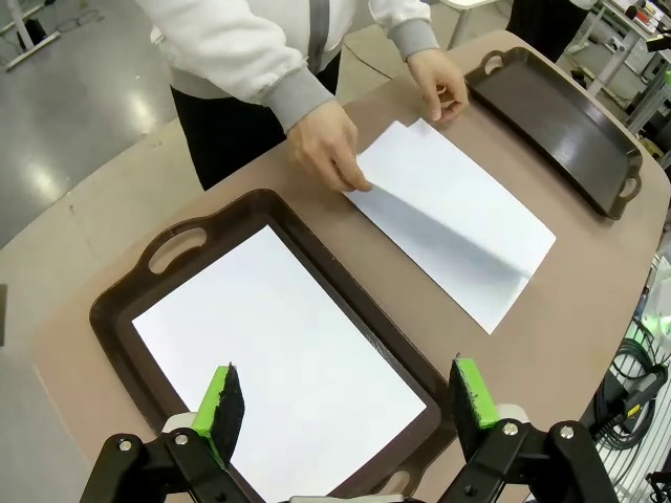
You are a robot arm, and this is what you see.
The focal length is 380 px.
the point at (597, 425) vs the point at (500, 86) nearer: the point at (597, 425)
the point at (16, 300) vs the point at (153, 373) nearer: the point at (153, 373)
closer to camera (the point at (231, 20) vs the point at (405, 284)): the point at (231, 20)
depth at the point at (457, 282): 482 millimeters
